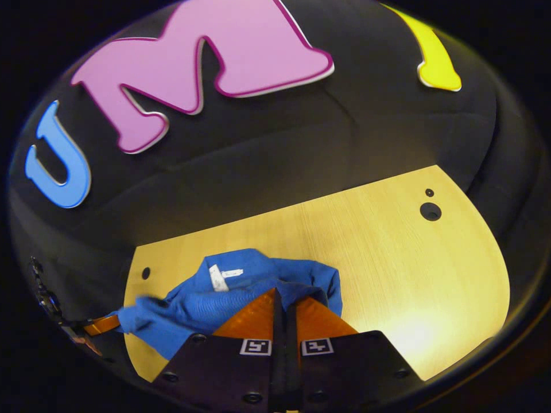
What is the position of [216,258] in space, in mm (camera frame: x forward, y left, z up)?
(420, 145, -146)

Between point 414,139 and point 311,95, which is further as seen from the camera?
point 414,139

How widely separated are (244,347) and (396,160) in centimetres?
46.8

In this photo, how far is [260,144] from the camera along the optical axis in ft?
0.940

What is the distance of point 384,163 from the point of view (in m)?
0.363

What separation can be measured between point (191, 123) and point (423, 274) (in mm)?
494

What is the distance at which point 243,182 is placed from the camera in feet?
1.197

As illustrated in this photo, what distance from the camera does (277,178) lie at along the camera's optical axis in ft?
1.219

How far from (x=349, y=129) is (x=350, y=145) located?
1.76 inches

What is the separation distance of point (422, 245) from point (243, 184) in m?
0.405

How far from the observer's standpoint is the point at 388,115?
23.6 cm

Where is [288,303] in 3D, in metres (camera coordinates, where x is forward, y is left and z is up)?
(0.110, -0.009, -0.075)

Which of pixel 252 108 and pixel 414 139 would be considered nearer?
pixel 252 108

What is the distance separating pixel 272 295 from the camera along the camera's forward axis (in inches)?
4.75

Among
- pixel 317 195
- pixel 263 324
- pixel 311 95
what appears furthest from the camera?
pixel 317 195

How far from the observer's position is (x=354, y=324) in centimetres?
23.4

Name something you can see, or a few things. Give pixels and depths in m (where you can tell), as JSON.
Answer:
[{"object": "garment", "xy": [231, 298]}, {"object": "white label", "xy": [218, 276], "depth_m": 0.389}]

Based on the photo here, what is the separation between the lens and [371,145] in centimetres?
30.9
